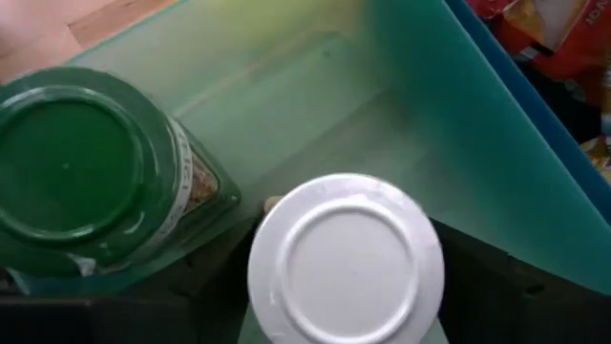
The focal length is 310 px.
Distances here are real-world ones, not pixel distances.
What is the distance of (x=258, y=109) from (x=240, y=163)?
3.3cm

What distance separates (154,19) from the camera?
177 millimetres

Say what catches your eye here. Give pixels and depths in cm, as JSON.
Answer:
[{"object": "white lid", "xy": [346, 258], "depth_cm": 7.1}, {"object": "green-lidded jar", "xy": [81, 163], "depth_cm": 6.4}, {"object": "green bin", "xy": [315, 105], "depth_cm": 18.2}]

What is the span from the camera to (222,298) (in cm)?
7.4

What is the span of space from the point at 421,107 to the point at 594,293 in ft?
0.484

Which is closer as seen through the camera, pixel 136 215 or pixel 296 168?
pixel 136 215

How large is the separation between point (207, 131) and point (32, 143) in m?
0.113

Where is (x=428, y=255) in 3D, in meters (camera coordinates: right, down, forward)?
(0.028, 0.019, 0.072)

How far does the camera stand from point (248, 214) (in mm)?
173

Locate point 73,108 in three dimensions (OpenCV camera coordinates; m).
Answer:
(-0.050, -0.014, 0.065)

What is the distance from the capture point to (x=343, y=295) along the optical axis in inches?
2.77

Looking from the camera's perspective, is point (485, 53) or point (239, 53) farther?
point (239, 53)

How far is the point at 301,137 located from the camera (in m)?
0.180

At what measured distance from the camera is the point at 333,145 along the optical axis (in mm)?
181

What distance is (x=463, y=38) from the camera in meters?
0.128

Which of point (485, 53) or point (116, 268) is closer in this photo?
point (116, 268)

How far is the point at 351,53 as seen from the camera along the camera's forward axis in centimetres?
18.8
